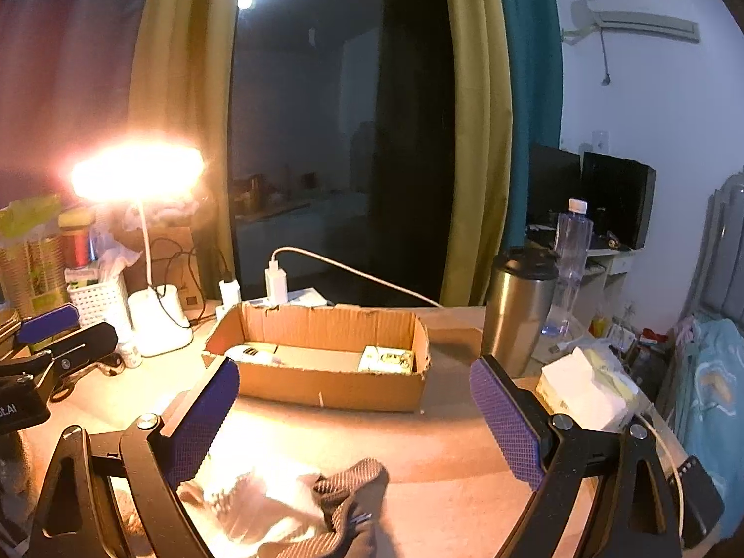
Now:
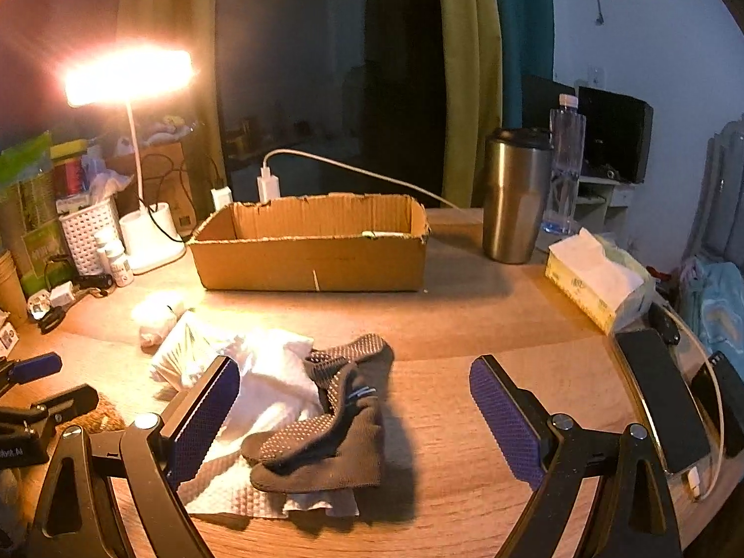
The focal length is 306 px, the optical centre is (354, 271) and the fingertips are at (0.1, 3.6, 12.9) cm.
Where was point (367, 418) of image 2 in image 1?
[363, 541]
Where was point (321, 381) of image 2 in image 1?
[327, 508]
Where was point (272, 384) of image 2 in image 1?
[284, 506]
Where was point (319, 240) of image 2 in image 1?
[326, 373]
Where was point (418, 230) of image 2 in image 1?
[420, 353]
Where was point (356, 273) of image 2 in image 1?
[358, 397]
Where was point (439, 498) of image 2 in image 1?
out of view
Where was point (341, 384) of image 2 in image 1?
[343, 513]
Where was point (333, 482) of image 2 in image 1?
out of view
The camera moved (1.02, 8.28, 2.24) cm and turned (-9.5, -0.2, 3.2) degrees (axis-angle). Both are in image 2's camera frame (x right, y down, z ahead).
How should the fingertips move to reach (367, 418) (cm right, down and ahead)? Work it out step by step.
Match in image 1: (363, 541)
Lens distortion: too large to triangulate
Depth by eye ≈ 17.0 cm
Right of the camera ≈ 0.8 cm
Down from the camera ≈ 8.9 cm
From the fingertips = (right, down, depth) − fingertips = (0.8, 8.9, 17.0) − (0.1, 3.6, 12.9) = (0.7, 5.3, 4.1) cm
Would closing now pinch that exact spot? no
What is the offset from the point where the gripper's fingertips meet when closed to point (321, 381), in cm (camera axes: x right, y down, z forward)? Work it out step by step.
Match in image 1: (327, 508)
Lens distortion: too large to triangulate
Depth by eye ≈ 19.4 cm
Right of the camera ≈ -2.2 cm
Down from the camera ≈ 7.3 cm
From the fingertips = (right, down, depth) − fingertips = (-2.2, 7.3, 19.4) − (0.1, 3.6, 12.9) = (-2.3, 3.7, 6.5) cm
Would closing now pinch that exact spot? no
